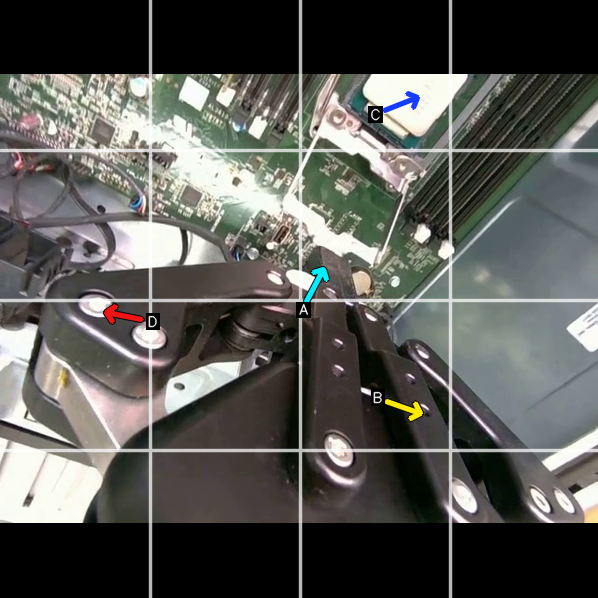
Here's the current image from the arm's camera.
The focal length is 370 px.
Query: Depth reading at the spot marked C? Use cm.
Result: 19.2 centimetres
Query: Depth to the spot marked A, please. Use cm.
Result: 14.8 centimetres
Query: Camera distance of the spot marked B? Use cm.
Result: 8.3 centimetres
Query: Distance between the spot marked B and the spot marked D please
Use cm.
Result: 6.9 centimetres
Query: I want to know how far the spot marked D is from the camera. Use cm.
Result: 7.0 centimetres
